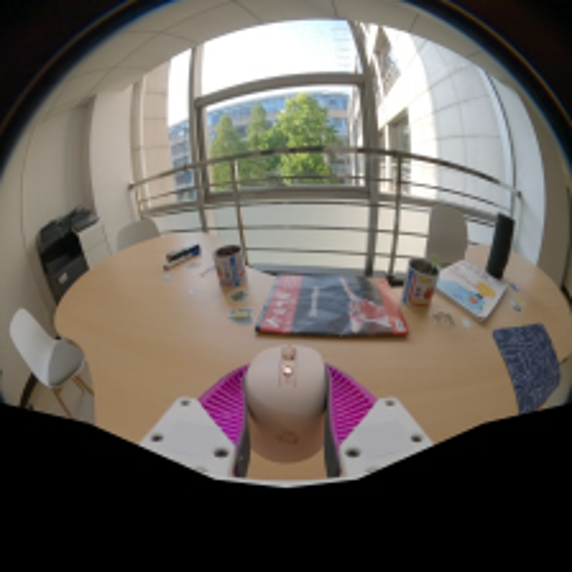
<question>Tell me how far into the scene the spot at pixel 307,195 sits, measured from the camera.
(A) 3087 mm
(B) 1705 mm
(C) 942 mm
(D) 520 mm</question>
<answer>(B)</answer>
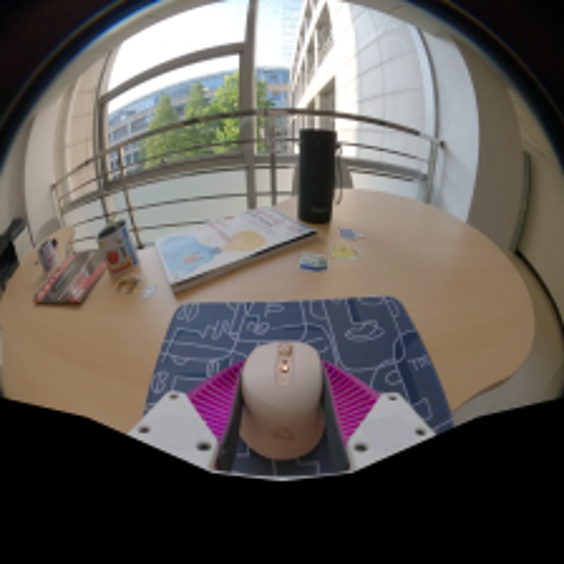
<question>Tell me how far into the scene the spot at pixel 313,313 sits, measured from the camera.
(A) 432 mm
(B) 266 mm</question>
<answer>(B)</answer>
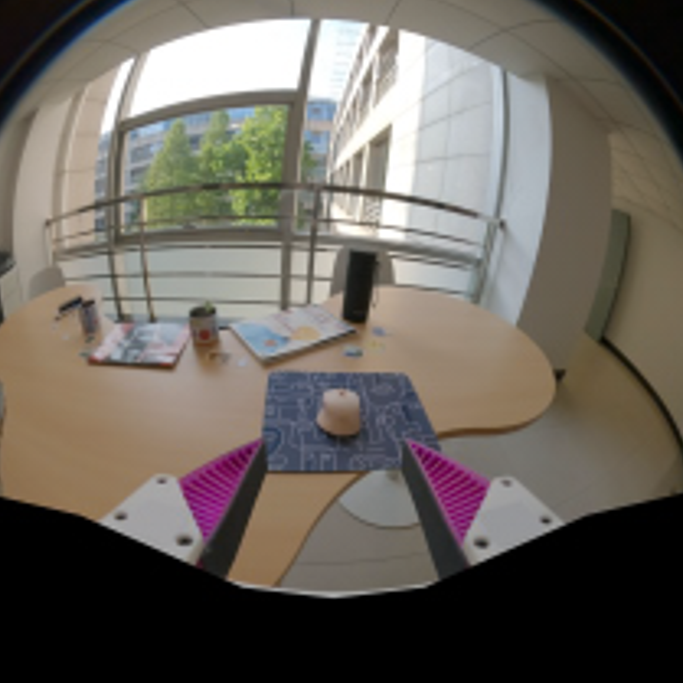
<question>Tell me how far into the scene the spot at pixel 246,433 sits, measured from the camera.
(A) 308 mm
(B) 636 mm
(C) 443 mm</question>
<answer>(C)</answer>
